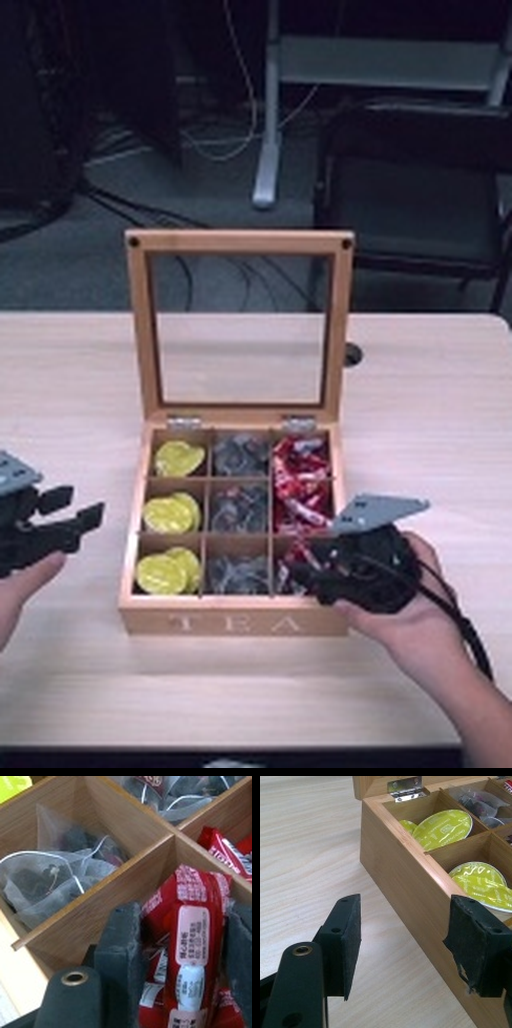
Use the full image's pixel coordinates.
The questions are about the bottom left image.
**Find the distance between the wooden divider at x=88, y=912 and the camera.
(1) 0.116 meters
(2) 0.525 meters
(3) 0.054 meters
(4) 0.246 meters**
1

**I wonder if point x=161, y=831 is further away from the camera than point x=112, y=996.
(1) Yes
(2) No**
1

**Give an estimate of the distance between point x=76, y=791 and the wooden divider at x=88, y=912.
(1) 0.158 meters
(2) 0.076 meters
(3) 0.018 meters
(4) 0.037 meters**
2

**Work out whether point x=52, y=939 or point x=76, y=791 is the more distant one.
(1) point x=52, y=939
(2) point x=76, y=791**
2

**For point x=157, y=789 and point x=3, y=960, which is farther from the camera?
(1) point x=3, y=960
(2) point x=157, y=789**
2

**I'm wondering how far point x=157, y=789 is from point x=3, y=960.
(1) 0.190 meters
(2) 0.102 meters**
2

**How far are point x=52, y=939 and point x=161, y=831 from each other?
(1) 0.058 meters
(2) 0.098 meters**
1

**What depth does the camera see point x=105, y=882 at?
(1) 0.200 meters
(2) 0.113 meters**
2

